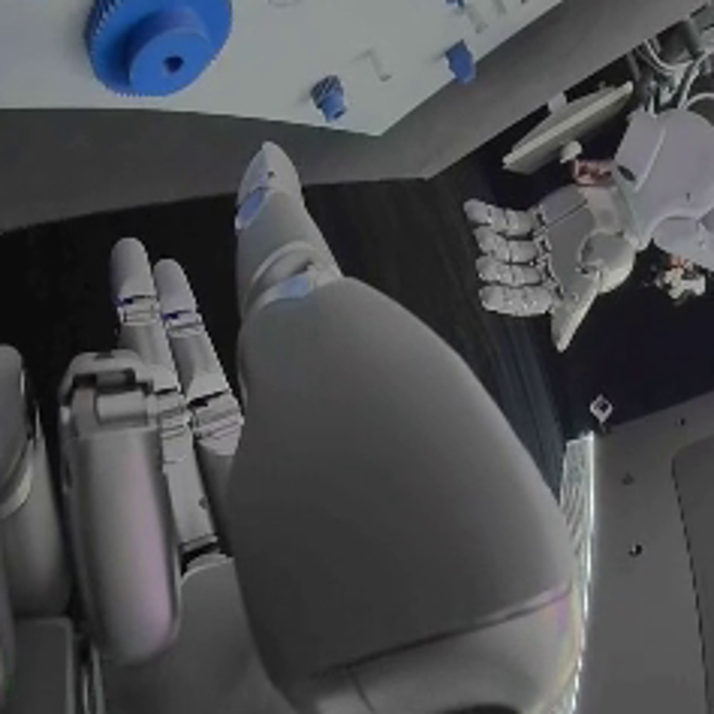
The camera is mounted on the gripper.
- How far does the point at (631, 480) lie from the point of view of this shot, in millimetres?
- about 2418 millimetres
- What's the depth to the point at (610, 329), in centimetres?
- about 285.6 centimetres
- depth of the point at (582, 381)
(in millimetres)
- about 3049 millimetres
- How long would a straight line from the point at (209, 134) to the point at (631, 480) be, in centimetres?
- about 305.5 centimetres
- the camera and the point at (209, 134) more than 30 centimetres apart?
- no
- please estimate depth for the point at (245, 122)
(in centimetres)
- about 24.0 centimetres
